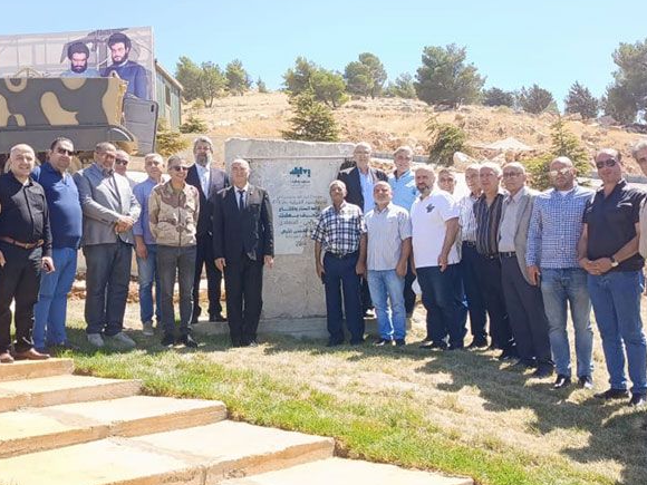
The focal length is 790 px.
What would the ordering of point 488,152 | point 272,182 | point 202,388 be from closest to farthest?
point 202,388 < point 272,182 < point 488,152

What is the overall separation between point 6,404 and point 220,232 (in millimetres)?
3023

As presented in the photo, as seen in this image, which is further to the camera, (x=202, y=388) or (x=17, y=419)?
(x=202, y=388)

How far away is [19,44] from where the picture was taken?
132 ft

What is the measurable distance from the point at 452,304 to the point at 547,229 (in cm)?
149

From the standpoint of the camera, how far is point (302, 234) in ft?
28.0

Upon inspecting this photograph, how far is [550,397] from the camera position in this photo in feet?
19.9

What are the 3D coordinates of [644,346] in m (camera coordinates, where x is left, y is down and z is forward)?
(-2.34, 0.76, 5.90)

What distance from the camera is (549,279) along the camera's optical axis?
642cm

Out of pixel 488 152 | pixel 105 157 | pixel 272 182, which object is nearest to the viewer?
pixel 105 157

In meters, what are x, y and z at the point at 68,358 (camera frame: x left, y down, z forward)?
(1.96, 0.89, 6.05)

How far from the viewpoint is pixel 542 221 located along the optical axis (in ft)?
21.4

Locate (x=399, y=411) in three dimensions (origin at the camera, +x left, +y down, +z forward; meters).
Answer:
(-0.51, 1.13, 5.31)

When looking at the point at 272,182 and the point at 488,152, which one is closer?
the point at 272,182

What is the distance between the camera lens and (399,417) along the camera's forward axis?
204 inches

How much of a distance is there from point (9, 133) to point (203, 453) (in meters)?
10.3

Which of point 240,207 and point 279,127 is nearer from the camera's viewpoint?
point 240,207

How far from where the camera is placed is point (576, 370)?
7.12m

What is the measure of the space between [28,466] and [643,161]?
440 centimetres

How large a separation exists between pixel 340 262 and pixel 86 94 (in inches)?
294

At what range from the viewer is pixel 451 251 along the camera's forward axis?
7.66 metres

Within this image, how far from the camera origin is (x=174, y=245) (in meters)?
7.13

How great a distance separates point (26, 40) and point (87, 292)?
37219mm
